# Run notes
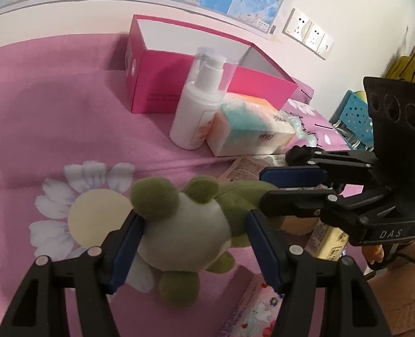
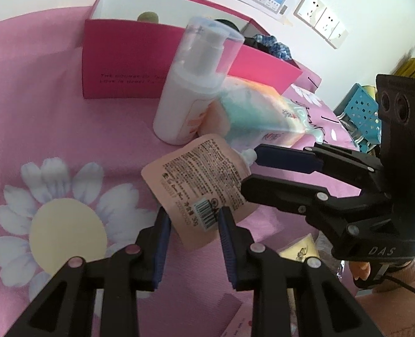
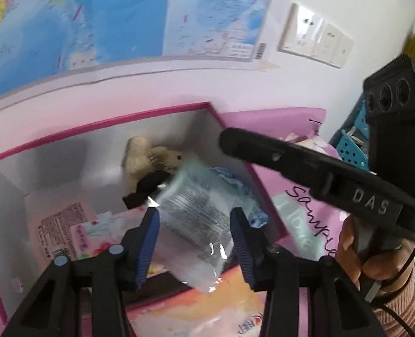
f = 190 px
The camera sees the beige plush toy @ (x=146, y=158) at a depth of 20 centimetres.
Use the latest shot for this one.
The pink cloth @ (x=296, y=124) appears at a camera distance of 40 centimetres.
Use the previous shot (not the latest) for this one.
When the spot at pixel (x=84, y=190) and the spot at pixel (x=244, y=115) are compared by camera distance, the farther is the spot at pixel (x=244, y=115).
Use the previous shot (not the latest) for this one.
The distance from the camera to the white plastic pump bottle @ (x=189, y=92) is 14 centimetres.
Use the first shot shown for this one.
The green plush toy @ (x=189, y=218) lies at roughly 11 centimetres from the camera.
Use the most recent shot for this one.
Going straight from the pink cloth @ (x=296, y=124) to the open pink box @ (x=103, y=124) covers 39 centimetres.
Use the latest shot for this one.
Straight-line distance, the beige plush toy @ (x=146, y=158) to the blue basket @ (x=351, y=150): 81 centimetres.
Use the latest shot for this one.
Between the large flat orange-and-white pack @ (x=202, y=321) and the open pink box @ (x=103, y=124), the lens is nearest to the large flat orange-and-white pack.
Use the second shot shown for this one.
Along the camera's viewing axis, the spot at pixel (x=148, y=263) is 7 centimetres out.
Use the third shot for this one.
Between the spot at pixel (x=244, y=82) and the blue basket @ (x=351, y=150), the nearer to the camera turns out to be the spot at pixel (x=244, y=82).
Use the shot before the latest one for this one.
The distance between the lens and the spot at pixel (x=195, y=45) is 11 centimetres.
